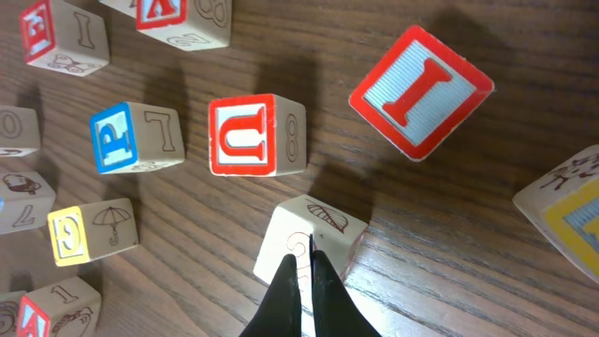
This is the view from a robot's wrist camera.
Which side should I shove the red-lettered cube near [63, 31] from, left or right, so it slides out of the frame across the closer side edge?
right
Suppose someone stood far beyond both objects, looking straight back toward the camera. Which would be nearer to them, the red-lettered cube near [63, 31] or the white cube near [304, 218]?
the red-lettered cube
Treating the image as a 2D array with row 0 at the bottom, is the red-lettered cube near [63, 31] in a lower-numbered row than the white cube near [304, 218]?
no
If the wrist turned the camera toward the yellow cube near [98, 220], would it be turning left or right?
left
Asked to hand over the left-hand one of the two as seen in the picture, which would you give, the white cube near [304, 218] or the red-lettered cube near [63, 31]?
the red-lettered cube
Which of the white cube near [304, 218] or the red-lettered cube near [63, 31] would a wiper moving downward from the image's top border reach sooner?
the red-lettered cube
